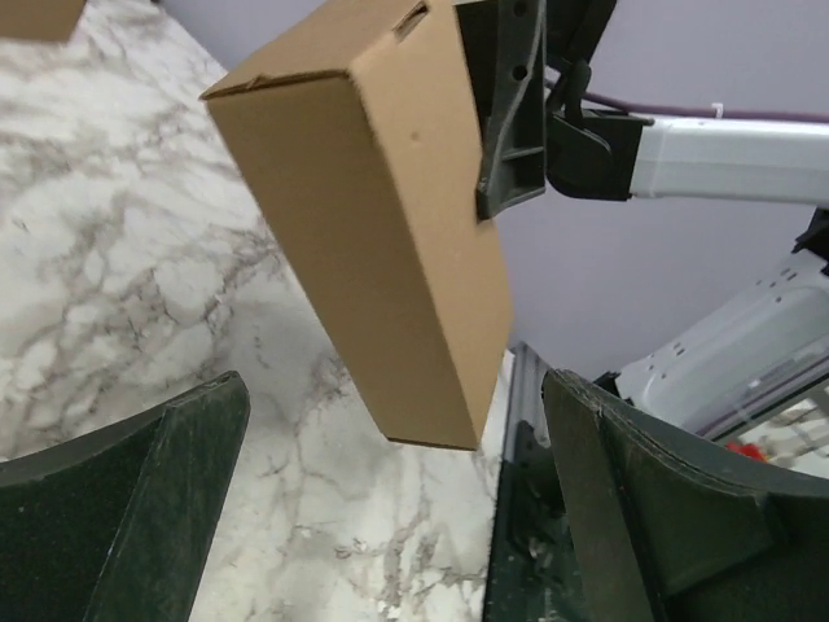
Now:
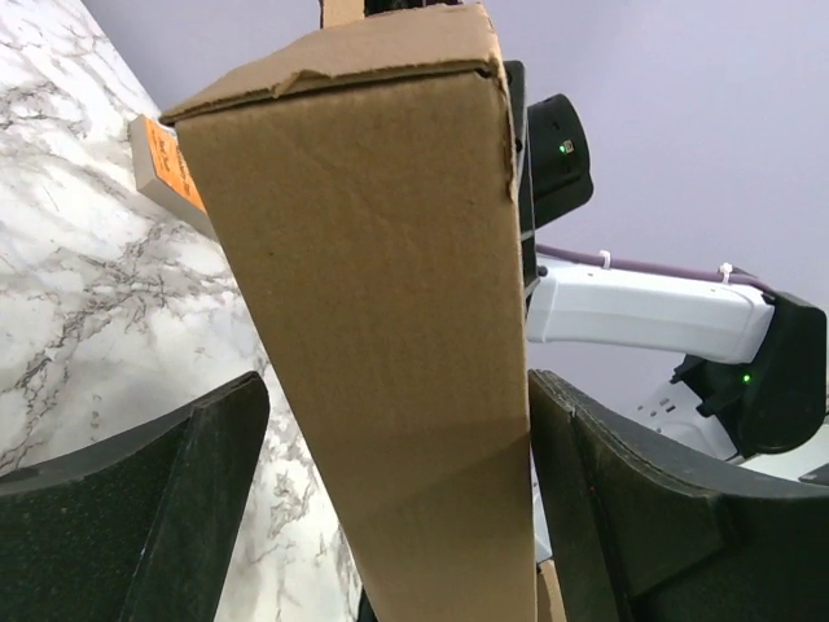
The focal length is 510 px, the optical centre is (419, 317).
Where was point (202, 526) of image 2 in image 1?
on the gripper
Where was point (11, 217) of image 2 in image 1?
[174, 206]
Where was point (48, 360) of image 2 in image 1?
[218, 302]
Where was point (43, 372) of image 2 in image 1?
[216, 310]
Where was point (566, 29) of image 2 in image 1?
out of view
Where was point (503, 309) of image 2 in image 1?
moved
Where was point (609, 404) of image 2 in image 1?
[740, 296]
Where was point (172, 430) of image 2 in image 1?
on the gripper
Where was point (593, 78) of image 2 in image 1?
out of view
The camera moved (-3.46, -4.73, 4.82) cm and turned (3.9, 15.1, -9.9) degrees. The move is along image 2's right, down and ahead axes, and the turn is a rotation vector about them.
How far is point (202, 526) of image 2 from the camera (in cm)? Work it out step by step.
Same point in image 1: it moves with the camera, so can't triangulate
Estimated depth ≈ 10.3 cm
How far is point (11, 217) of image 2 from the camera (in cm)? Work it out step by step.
Same point in image 1: (174, 206)
Lens distortion: small
Corrected for the turn = (174, 206) rotated by (-3.9, -15.1, 9.9) degrees = (12, 166)
Parallax in y = 166 - 217 = -51 px
Pixels from centre = 166 - 317 = -151 px
Depth = (focal length · move down - pixels from centre · move ahead) / parallax = (510 · (-4.73) - (-151) · 4.82) / (-51) = (-2412.3 - (-727.82)) / (-51) = -1684.48 / (-51) = 33.0 cm
